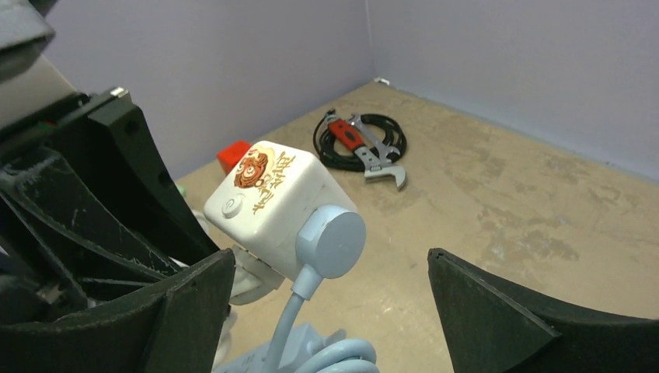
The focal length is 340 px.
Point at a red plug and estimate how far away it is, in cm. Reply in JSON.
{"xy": [229, 155], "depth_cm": 60.6}
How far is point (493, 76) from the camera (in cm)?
62.3
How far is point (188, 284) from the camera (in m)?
0.098
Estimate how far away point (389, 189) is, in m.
0.551
